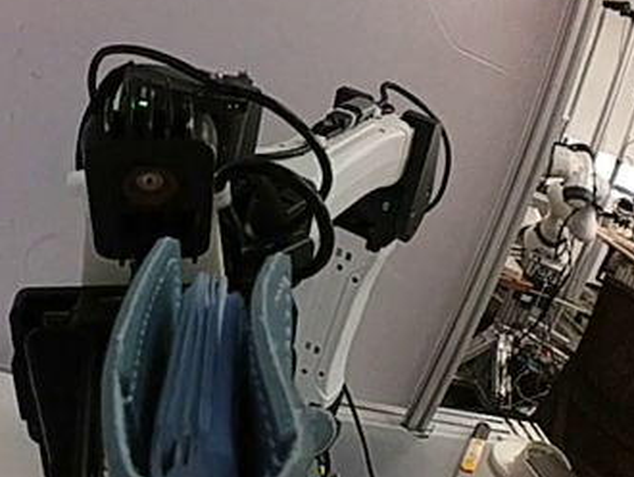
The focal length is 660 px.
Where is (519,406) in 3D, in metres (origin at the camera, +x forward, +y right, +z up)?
(2.763, 0.914, -0.717)

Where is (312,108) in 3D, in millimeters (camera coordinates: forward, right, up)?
(784, -4, 156)

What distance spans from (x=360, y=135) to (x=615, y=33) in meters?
3.516

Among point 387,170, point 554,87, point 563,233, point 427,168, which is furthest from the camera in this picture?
point 563,233

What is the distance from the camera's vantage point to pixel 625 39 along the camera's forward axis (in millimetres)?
3379

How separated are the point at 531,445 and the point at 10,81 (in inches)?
34.35

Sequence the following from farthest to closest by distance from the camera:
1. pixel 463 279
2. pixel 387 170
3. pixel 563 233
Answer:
1. pixel 563 233
2. pixel 463 279
3. pixel 387 170

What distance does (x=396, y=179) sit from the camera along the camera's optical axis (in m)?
0.541

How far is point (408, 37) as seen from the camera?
77.5 centimetres

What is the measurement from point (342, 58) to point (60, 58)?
1.084ft

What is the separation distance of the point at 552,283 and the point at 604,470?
3.707 ft

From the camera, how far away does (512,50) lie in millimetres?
808

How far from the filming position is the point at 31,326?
0.671 feet

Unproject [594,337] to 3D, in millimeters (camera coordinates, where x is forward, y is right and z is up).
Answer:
(1898, 864, -283)

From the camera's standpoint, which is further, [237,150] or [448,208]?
[448,208]

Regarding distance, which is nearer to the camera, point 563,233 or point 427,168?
point 427,168

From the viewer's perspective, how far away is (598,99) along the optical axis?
3501 millimetres

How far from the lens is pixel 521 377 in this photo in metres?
2.820

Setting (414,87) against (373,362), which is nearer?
(414,87)

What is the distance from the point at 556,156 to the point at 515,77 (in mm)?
1405

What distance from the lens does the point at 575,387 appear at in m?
1.969

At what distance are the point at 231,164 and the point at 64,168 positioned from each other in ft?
1.768

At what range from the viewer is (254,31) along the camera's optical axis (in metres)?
0.736
